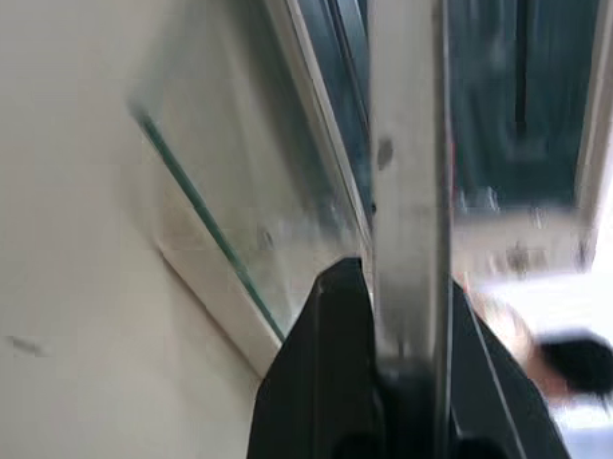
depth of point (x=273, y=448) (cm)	6.0
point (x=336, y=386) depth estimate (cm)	6.3
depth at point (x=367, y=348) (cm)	6.6
